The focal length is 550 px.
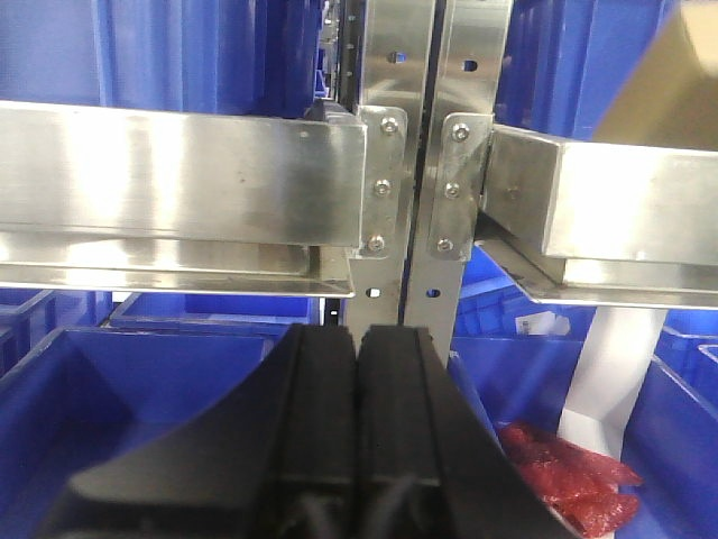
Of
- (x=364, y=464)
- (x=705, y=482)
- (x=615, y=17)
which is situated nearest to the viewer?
(x=364, y=464)

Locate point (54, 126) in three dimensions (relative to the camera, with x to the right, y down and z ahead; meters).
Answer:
(-0.141, -0.058, 0.272)

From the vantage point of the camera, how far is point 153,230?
0.294 meters

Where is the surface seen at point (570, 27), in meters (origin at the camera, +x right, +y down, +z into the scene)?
(0.222, -0.214, 0.545)

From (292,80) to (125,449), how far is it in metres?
0.663

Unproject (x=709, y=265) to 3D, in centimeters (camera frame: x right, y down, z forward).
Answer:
(22.7, 1.2, 34.5)

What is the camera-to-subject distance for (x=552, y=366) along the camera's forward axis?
3.058 feet

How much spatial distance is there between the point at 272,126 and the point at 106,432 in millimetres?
781

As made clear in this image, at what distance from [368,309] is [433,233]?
0.288 feet

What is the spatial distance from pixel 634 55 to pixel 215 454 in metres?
0.615

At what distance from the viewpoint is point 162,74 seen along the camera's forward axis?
12.20 inches

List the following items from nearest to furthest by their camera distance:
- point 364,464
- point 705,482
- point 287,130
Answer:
point 364,464 → point 287,130 → point 705,482

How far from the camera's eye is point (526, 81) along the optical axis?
61.1cm

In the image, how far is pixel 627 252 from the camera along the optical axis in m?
0.323

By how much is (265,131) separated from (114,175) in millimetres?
80

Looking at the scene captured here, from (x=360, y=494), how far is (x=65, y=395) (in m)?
0.940

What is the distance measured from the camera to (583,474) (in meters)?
0.843

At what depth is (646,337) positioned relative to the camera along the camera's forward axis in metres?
0.896

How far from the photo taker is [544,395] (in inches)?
37.09

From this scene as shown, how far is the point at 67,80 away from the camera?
29.7cm

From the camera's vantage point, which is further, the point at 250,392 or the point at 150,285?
the point at 150,285

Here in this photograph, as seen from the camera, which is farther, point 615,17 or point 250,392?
point 615,17

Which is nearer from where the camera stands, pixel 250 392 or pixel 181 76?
pixel 250 392
